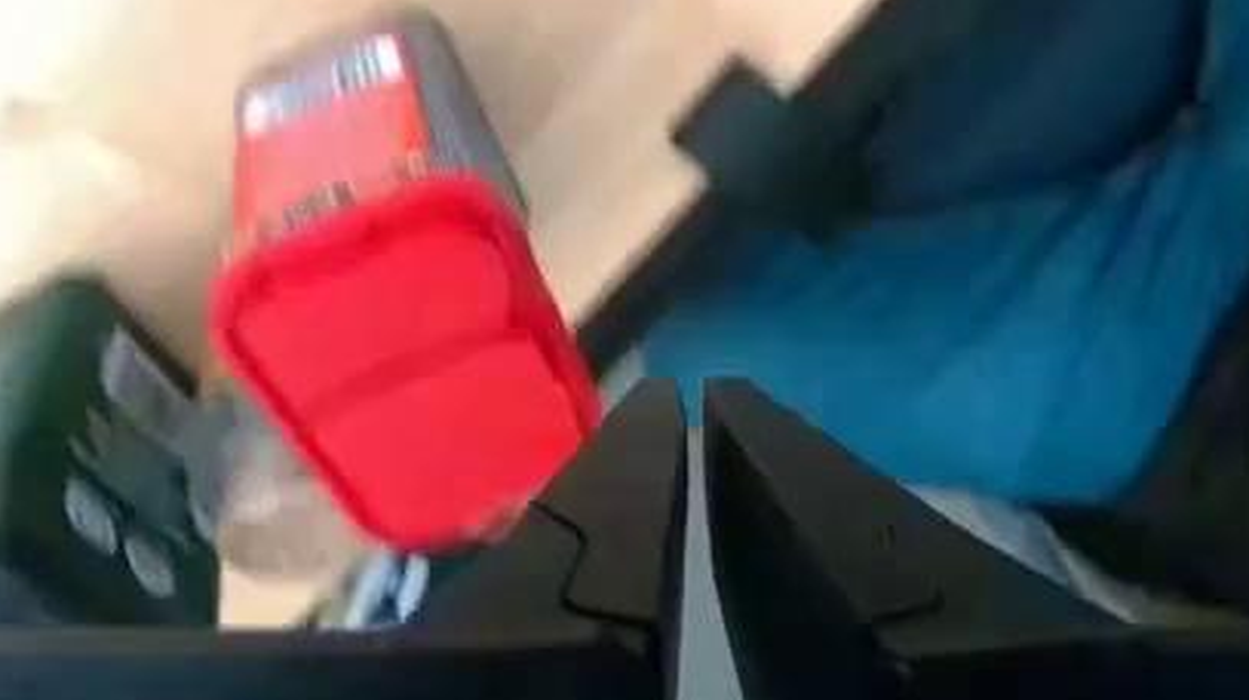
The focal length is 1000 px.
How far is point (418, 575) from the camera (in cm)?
28.1
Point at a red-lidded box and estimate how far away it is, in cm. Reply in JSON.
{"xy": [375, 317], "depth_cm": 14.7}
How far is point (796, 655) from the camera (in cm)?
7.2
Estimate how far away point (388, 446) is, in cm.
16.0
